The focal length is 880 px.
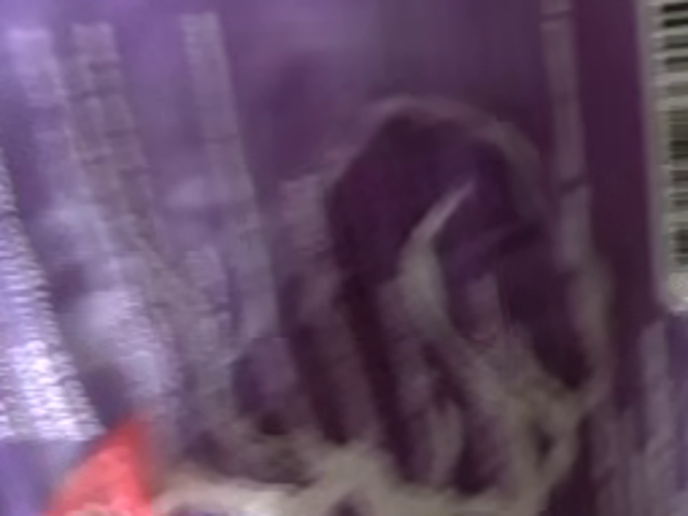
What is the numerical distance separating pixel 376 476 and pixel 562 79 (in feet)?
0.141

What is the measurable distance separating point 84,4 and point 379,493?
0.172ft

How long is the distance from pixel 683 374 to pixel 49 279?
2.52 inches

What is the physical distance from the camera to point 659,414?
0.240 ft

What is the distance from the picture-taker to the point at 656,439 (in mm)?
74

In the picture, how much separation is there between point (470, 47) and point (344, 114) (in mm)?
13

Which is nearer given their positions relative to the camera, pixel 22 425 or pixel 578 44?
pixel 578 44

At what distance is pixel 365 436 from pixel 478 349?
1.6cm

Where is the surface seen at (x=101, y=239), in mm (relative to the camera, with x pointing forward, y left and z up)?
(91, 23, 2)

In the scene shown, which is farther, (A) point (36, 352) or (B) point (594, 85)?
(A) point (36, 352)

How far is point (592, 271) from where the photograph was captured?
7.1 centimetres

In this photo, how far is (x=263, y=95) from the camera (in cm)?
7.8

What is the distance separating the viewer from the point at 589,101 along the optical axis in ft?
0.218

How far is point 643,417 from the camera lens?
0.074 m

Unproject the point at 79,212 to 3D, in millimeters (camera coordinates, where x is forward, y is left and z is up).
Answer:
(91, 25, 4)

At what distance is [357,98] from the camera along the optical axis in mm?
74

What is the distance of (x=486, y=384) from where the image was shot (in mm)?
79

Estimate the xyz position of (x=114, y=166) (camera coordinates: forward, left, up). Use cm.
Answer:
(8.7, 2.1, 0.8)

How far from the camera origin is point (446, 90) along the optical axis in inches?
2.79

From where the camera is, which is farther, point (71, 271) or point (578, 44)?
point (71, 271)

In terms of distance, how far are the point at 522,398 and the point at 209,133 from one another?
3.6 cm
